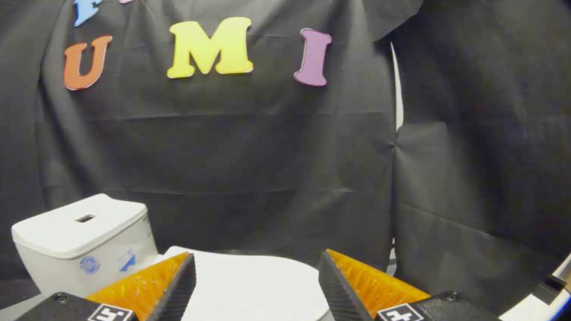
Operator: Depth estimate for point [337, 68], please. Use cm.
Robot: In camera coordinates, point [337, 68] has a depth of 104.3 cm.
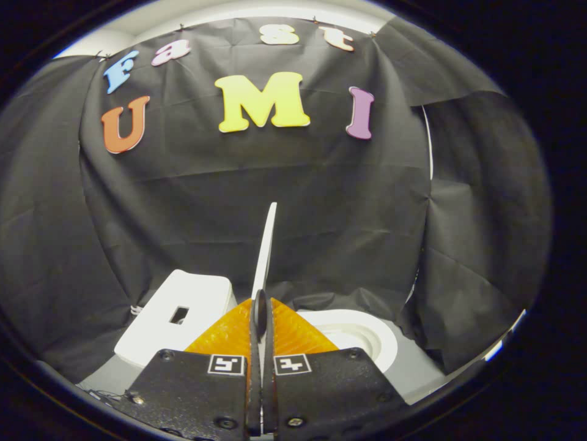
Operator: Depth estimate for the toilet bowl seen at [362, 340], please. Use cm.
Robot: In camera coordinates, the toilet bowl seen at [362, 340] has a depth of 45.6 cm.
